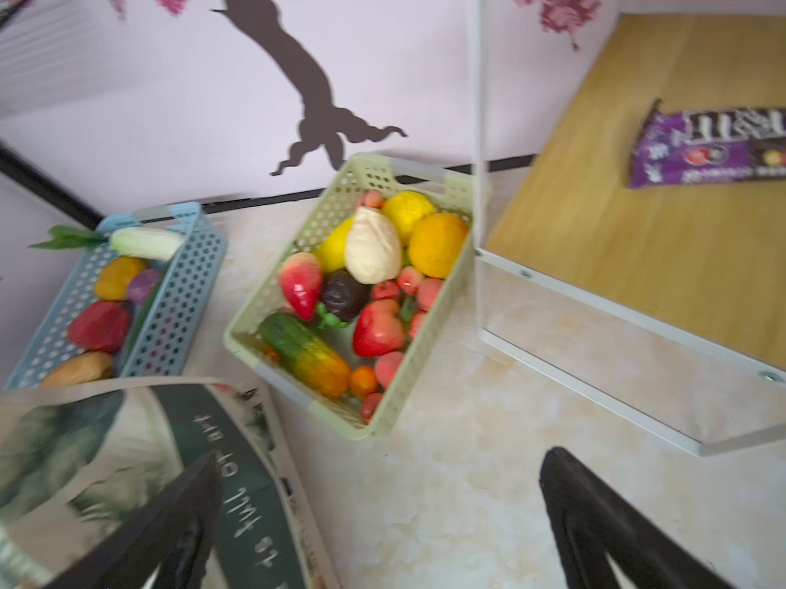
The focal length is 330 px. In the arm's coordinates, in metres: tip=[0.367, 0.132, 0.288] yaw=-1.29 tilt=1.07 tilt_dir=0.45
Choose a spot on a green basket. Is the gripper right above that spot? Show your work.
Green basket: pixel (370, 170)
Going straight down, the gripper lands at: (461, 497)
Offset right in the picture ≈ -0.066 m
Offset up in the picture ≈ 0.353 m
Picture right, in the arm's axes = (cos(yaw), sin(yaw)) = (cos(-1.29), sin(-1.29)) = (0.277, -0.961)
Picture up, in the arm's axes = (-sin(yaw), cos(yaw)) = (0.961, 0.277)
Move = offset right × picture right + offset up × picture up = -0.066 × (0.277, -0.961) + 0.353 × (0.961, 0.277) = (0.321, 0.161) m
Goal = tip + move = (0.367, 0.132) + (0.321, 0.161) = (0.688, 0.293) m
Length of the move = √(0.321² + 0.161²) = 0.359 m
Lined up (within 0.02 m)? 0.359 ≥ 0.02, so no
